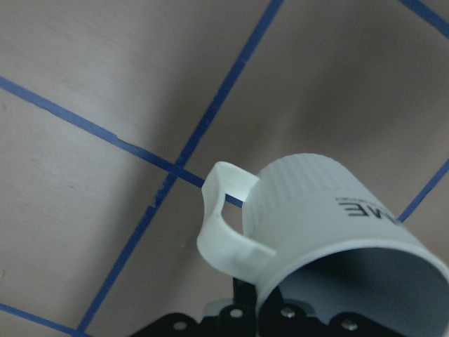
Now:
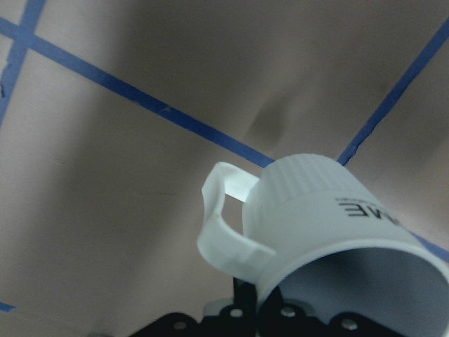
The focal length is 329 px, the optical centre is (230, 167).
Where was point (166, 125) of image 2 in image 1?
hidden
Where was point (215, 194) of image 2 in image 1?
moved
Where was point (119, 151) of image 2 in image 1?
hidden
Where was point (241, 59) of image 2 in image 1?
hidden
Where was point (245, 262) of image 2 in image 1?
moved
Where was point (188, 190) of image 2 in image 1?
hidden
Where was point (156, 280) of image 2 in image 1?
hidden
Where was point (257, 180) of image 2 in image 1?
moved
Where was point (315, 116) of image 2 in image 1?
hidden
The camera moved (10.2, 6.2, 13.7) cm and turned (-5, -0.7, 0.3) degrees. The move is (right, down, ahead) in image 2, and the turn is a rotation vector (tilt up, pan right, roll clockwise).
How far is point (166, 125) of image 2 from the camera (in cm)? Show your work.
In image 1: hidden, so can't triangulate
Estimated depth ≈ 24.1 cm
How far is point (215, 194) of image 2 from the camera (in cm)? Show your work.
In image 1: it moved, so can't triangulate
Estimated depth ≈ 17.5 cm
